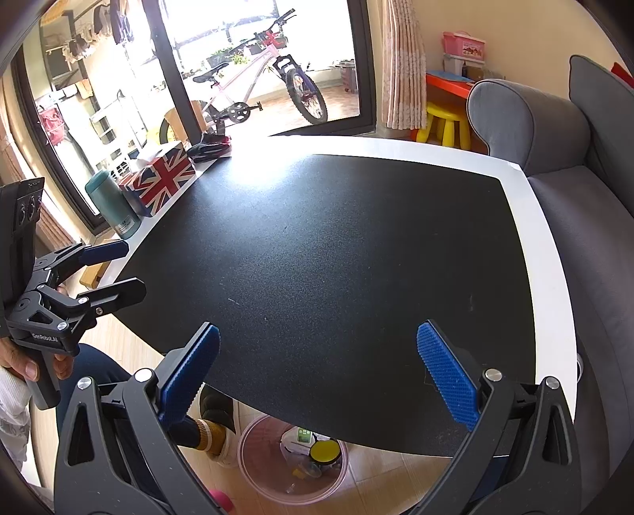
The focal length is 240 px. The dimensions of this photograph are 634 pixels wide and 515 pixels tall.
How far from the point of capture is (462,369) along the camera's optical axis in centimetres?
7.0

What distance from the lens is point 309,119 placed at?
1433 millimetres

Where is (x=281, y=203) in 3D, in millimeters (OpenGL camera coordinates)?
(-57, 88, -385)

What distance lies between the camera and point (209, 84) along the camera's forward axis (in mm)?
1203

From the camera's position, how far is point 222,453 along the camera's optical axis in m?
0.430

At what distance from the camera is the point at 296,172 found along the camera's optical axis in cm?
43.9

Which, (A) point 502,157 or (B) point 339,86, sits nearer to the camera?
(A) point 502,157

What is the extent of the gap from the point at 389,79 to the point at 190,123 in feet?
3.760

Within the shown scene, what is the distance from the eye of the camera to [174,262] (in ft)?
1.120

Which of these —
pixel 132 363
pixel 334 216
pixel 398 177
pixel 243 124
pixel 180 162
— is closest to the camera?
pixel 334 216

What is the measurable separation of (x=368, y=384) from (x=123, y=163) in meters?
3.161

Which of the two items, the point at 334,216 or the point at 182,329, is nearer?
the point at 182,329

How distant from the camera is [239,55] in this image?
1.143m

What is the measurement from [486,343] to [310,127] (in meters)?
1.535

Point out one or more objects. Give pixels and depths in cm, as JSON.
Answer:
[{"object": "balcony door", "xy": [254, 66], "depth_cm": 122.6}]

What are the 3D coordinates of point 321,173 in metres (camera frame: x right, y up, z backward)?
(0.008, 0.152, -0.424)

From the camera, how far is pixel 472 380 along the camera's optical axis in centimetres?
6.4

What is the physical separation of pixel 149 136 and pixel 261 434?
3282 millimetres
